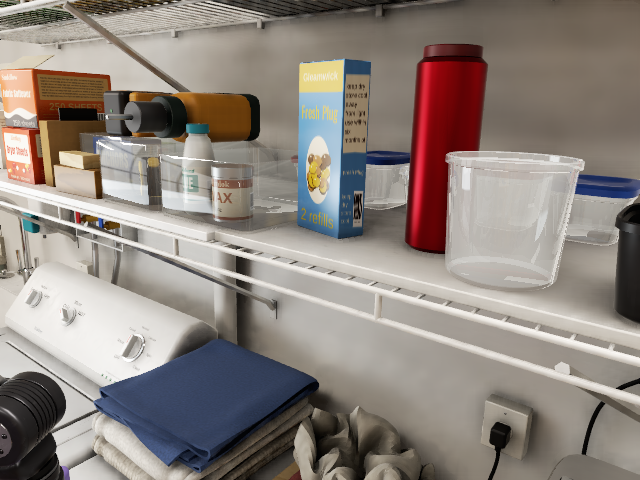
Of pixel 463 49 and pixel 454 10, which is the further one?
pixel 454 10

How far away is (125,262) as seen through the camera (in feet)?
4.979

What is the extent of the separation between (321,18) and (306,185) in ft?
1.518

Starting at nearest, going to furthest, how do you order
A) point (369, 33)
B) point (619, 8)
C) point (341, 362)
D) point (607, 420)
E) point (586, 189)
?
point (586, 189), point (619, 8), point (607, 420), point (369, 33), point (341, 362)

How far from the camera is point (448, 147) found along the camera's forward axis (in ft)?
1.669

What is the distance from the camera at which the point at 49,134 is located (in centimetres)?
87.4

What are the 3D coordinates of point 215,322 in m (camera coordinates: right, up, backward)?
(-0.248, -0.195, -1.196)

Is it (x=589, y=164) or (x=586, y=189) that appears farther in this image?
(x=589, y=164)

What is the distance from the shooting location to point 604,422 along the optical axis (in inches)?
29.95

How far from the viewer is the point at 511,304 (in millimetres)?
406

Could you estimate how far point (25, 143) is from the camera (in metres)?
0.910

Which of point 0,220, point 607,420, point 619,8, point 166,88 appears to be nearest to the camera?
point 619,8

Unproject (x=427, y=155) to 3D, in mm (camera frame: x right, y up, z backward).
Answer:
(111, 87, -519)

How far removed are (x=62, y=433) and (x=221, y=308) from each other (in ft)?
1.302

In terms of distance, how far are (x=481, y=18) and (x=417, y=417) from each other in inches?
27.87

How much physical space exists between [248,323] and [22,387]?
73.9 centimetres

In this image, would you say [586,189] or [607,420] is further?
[607,420]

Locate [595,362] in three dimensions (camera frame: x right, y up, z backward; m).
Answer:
(0.411, -0.183, -0.753)

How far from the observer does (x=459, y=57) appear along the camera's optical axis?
1.611ft

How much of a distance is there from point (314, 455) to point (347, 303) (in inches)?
13.29

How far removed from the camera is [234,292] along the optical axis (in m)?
1.181

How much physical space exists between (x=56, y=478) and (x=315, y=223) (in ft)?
1.278

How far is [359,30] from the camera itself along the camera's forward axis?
892 millimetres
